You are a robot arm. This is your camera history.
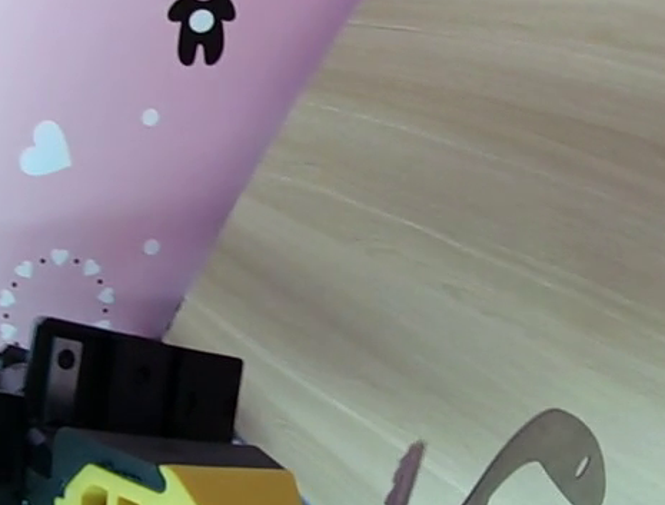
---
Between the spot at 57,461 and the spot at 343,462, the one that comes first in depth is the spot at 57,461.
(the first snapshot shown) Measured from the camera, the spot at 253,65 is 78 cm away.
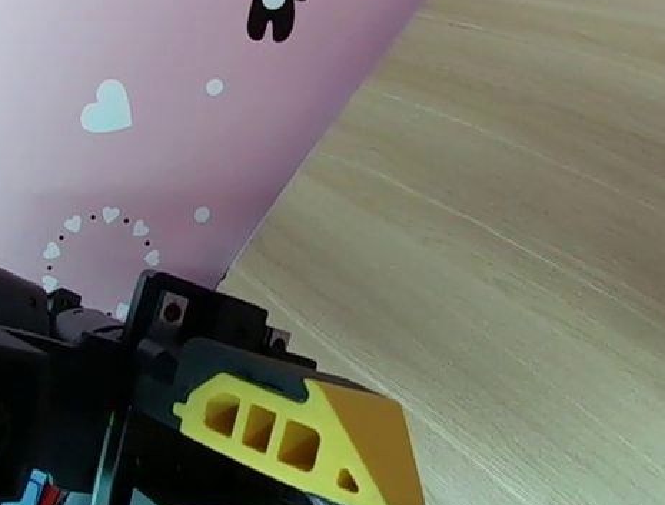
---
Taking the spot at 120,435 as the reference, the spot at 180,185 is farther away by 60 cm.
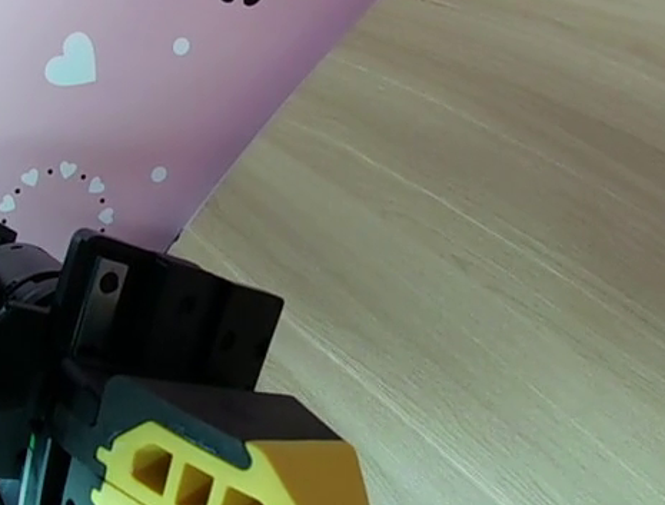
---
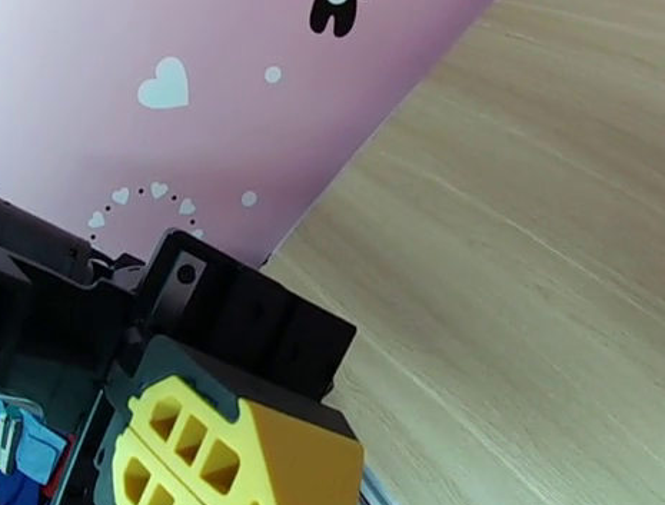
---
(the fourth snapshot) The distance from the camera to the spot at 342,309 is 68 cm.
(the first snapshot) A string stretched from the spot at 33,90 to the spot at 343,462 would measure 53 cm.
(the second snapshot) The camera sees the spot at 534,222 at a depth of 53 cm.
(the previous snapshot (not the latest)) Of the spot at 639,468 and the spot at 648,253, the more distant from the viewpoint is the spot at 648,253.
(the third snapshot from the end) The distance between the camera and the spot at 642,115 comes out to 50 cm.
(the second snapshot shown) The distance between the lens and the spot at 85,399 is 17 cm.
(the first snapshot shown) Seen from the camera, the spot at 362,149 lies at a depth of 66 cm.
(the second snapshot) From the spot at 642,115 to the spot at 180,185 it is 56 cm.
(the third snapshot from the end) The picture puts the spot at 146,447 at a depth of 17 cm.
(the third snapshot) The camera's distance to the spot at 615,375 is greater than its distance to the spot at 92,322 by 27 cm.
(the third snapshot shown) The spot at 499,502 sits 42 cm from the camera.
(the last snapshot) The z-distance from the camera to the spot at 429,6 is 81 cm.
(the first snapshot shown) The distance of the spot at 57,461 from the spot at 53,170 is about 62 cm.
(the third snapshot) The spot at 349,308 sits 58 cm from the camera.
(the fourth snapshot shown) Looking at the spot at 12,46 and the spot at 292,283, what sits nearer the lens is the spot at 12,46.
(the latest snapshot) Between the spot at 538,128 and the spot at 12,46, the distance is 61 cm.
